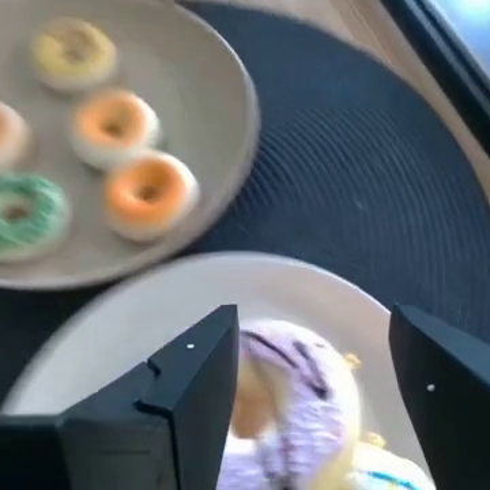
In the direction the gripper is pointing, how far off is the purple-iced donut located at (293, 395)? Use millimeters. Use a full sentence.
The remaining forward travel before the fingers are even with the purple-iced donut located at (293, 395) is 32 mm.
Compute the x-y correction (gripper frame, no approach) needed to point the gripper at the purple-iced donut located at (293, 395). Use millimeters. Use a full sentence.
The in-plane displacement from the gripper axis to the purple-iced donut located at (293, 395) amounts to 6 mm left and 48 mm down.
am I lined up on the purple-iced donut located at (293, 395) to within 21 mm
no
